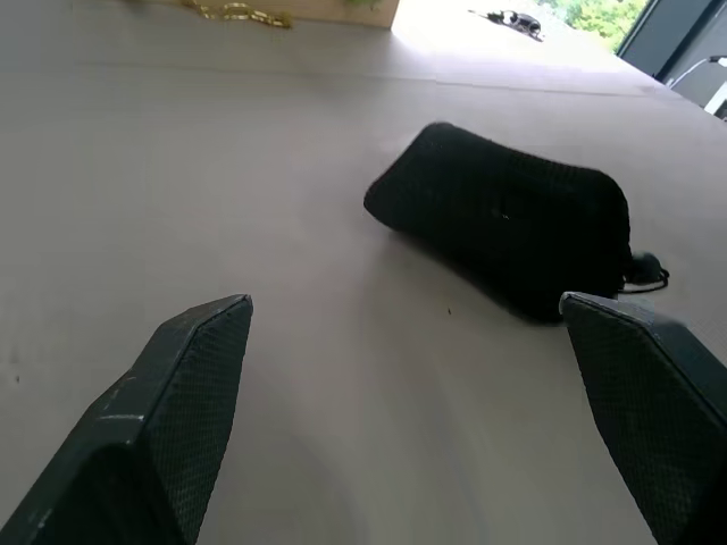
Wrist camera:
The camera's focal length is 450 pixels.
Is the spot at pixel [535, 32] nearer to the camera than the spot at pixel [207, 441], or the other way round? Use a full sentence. Between the spot at pixel [207, 441] and the spot at pixel [535, 32], the one closer to the camera is the spot at pixel [207, 441].
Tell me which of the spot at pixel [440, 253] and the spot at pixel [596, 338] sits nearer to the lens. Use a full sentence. For the spot at pixel [440, 253] versus the spot at pixel [596, 338], closer to the camera is the spot at pixel [596, 338].
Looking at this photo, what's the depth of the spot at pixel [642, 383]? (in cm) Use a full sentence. The depth of the spot at pixel [642, 383] is 7.2 cm.
